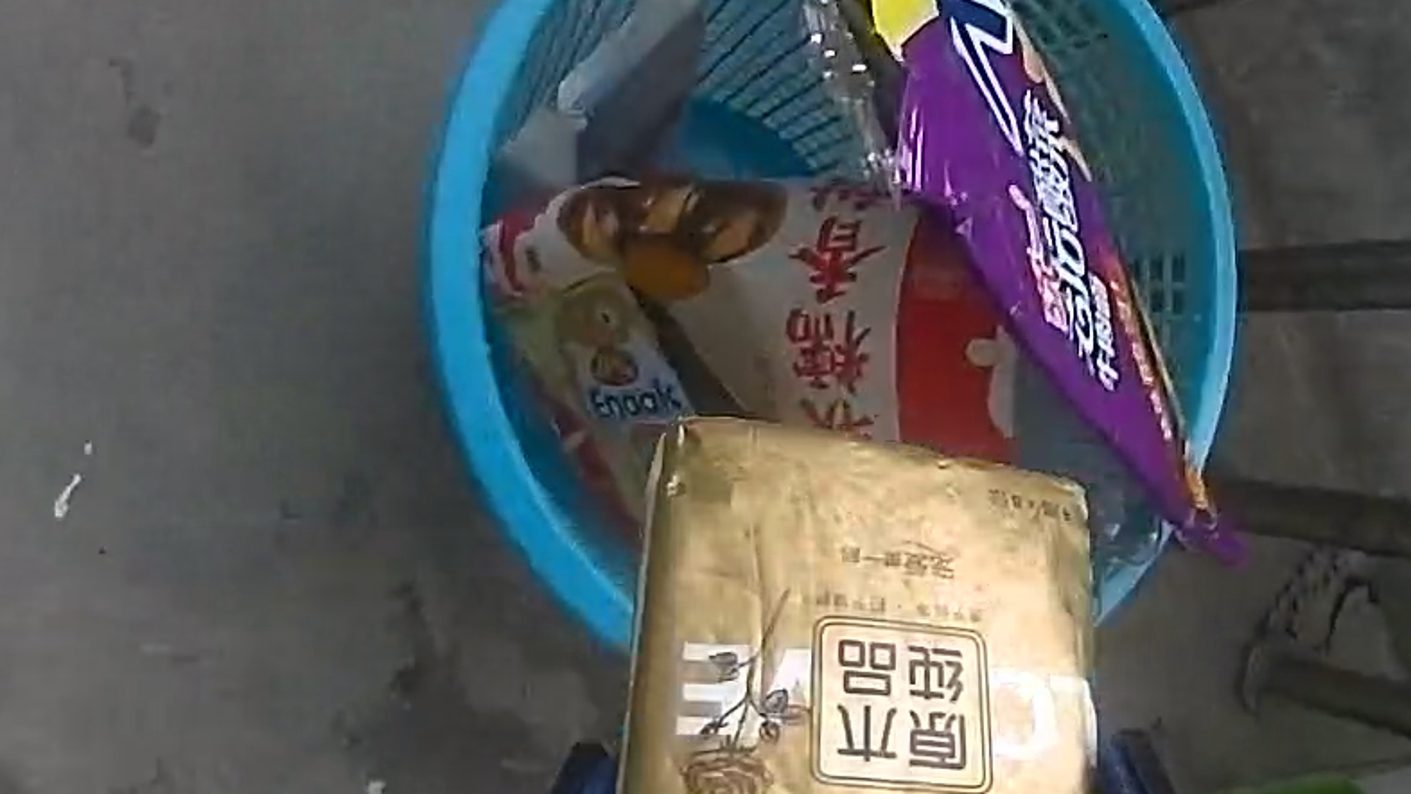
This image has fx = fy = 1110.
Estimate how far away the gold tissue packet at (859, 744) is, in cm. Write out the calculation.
Physical size ≈ 4.9 cm
Edge pixels: (630, 732), (1092, 758)
Size in pixels = √((1092 − 630)² + (758 − 732)²) = 463 px
Depth = focal length × physical size ÷ size in pixels = 1110 × 4.9 ÷ 463 = 11.7 cm
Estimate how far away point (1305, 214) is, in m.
0.616
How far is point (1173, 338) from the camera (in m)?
0.362
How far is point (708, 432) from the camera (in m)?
0.121
